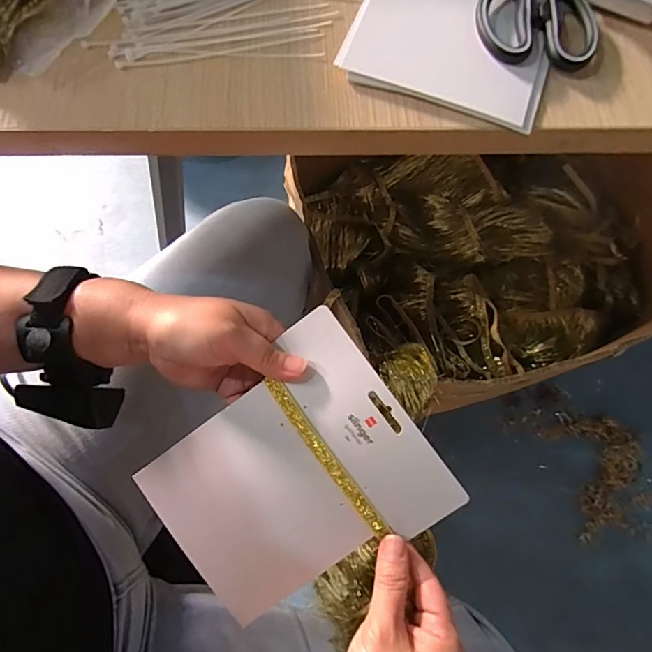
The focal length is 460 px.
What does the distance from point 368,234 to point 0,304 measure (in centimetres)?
54.4

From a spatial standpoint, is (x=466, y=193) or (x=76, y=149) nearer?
(x=76, y=149)

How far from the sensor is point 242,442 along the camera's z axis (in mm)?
313

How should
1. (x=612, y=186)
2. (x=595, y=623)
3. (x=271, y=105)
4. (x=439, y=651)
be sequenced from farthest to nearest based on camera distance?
(x=595, y=623) > (x=612, y=186) > (x=271, y=105) > (x=439, y=651)

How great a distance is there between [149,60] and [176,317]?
182 millimetres

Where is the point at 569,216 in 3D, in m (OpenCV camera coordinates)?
(0.389, -0.176, 0.729)

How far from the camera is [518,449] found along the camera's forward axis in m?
0.948

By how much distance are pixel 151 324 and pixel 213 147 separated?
128 mm

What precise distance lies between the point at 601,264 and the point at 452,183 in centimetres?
27.3

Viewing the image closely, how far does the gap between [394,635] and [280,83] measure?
0.362 metres

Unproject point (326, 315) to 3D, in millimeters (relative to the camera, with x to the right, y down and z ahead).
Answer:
(0, -7, 308)

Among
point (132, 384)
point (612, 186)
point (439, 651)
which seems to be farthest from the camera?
point (612, 186)

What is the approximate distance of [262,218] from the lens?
508 millimetres

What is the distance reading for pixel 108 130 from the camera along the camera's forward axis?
0.296 meters

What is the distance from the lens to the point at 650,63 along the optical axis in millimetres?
332

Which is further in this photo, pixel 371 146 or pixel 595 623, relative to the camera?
pixel 595 623

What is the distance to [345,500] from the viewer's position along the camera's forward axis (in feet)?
1.001

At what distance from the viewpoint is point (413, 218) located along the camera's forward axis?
733mm

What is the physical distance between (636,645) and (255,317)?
100.3 cm

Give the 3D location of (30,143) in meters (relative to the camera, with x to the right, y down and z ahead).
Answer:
(-0.198, -0.122, 0.305)

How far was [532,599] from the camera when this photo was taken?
2.838 feet

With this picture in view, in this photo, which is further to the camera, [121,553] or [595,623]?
[595,623]

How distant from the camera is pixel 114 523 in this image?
0.398 meters
